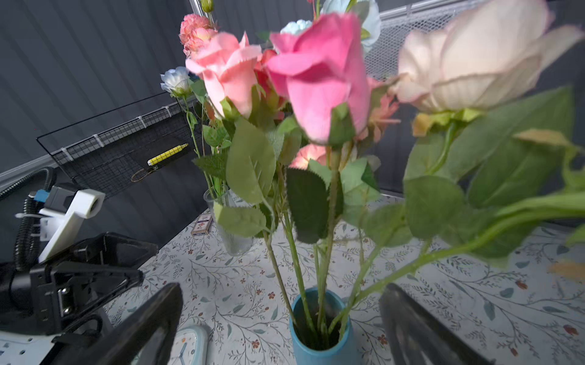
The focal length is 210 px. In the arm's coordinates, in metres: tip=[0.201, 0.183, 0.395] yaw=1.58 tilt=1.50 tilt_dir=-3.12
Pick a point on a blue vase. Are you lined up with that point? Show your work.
Blue vase: pixel (319, 335)
Spot straight below the gripper: below the picture
Error right in the picture ~ 0.004 m
Error up in the picture ~ 0.071 m
Picture right, in the arm's axes = (cos(yaw), sin(yaw)) = (cos(1.58), sin(1.58)) = (-0.009, 1.000)
Picture up, in the arm's axes = (-sin(yaw), cos(yaw)) = (-1.000, -0.009)
Move = error right * picture right + error up * picture up = 0.004 * (-0.009, 1.000) + 0.071 * (-1.000, -0.009) = (-0.071, 0.003) m
Target = tip + move = (0.201, 0.183) + (-0.071, 0.003) = (0.130, 0.186) m
Distance to move = sqrt((-0.071)**2 + 0.003**2) = 0.071 m
Lined up (within 0.02 m)? 0.071 >= 0.02, so no
